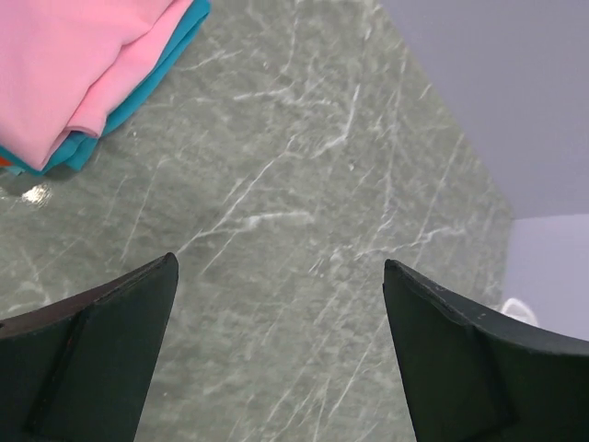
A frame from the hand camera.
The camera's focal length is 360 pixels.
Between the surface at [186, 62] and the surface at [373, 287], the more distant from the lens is the surface at [373, 287].
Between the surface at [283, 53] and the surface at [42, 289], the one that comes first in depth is the surface at [42, 289].
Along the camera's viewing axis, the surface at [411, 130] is 61.7 centimetres out.
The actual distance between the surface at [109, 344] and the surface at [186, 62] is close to 31.5 centimetres.
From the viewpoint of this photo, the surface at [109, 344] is 9.6 centimetres away.
